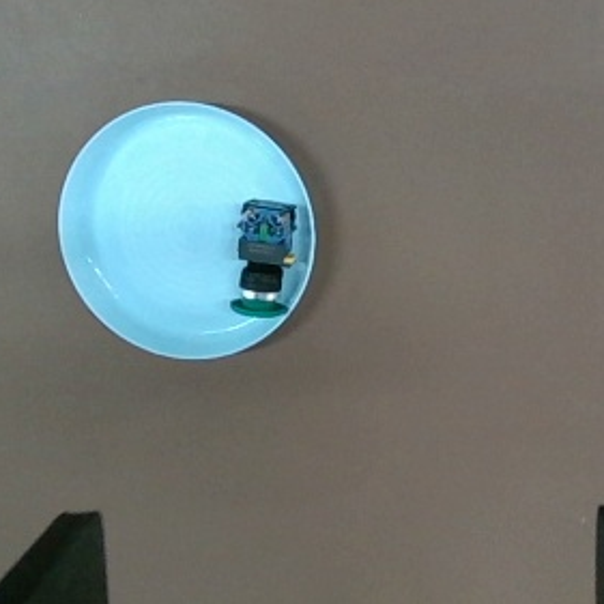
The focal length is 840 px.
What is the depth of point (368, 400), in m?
0.610
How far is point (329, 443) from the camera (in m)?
0.618
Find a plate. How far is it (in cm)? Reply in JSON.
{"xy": [155, 190], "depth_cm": 59.5}
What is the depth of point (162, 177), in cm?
59.3
